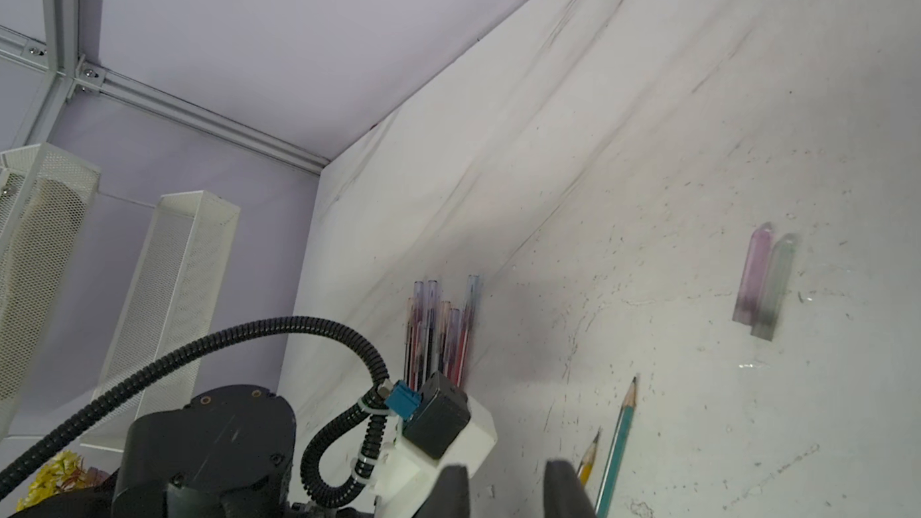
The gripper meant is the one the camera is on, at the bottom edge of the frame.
How far apart sideways are the gripper tips and the yellow pencil seen at <590, 455>, and in what direction? Roughly is fine. Right by 2 inches.
Camera view: the green pencil seen at <630, 400> left or right of the gripper? Right.
How far forward until the jaws are level with the green pencil seen at <630, 400>? Roughly is fine. Approx. 5 inches.
